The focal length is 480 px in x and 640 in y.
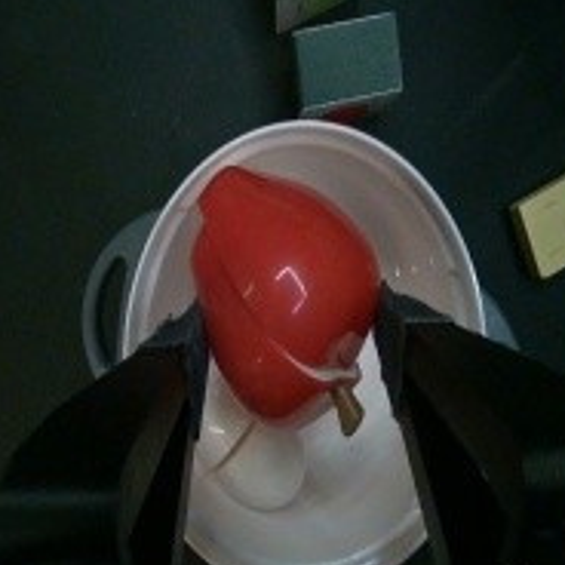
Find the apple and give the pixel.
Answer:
[284, 287]

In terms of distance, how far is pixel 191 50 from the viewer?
0.286m

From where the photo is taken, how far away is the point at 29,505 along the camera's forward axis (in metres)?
0.070

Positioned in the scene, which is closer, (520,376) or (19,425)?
(520,376)

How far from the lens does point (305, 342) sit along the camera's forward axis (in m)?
0.124

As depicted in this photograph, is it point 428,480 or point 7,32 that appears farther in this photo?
point 7,32

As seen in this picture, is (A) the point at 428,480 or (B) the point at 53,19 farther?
(B) the point at 53,19

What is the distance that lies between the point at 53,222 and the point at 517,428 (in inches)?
11.01

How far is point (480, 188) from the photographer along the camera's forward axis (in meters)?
0.296

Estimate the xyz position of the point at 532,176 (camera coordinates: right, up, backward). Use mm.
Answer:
(152, 49, -296)

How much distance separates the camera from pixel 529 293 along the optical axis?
298 mm

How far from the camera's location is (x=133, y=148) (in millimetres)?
288

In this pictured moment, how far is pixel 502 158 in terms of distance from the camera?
0.296 meters

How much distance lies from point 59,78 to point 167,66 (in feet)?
0.218

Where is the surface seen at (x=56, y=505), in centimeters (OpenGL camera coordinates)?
(-3.3, -2.5, -7.0)

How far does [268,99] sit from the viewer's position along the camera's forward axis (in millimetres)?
288

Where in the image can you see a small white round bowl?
(373,498)

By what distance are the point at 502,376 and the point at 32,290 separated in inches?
11.01

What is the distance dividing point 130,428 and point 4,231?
25.6cm
